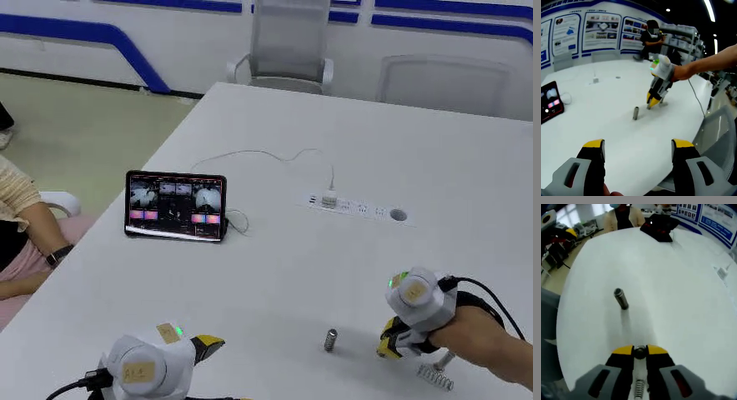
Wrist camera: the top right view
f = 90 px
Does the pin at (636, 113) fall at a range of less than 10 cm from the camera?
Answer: no
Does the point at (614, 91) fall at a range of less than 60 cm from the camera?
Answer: yes
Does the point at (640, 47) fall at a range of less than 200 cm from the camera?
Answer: no
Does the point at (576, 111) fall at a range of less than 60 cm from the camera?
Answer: yes
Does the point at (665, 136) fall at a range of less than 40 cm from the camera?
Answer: yes
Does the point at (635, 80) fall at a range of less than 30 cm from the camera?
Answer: no
